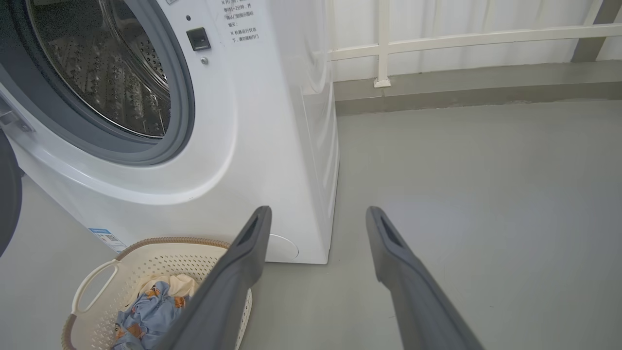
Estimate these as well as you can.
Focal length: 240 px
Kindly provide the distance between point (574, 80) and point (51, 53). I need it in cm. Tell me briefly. 150.4 cm
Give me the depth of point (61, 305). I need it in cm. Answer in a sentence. The depth is 55.5 cm.
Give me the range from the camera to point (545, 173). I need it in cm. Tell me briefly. Around 61.2 cm.
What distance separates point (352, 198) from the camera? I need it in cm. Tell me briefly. Roughly 66.5 cm from the viewpoint.
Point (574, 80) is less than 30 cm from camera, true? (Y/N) N
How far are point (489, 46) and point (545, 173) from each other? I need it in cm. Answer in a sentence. They're about 67.9 cm apart.
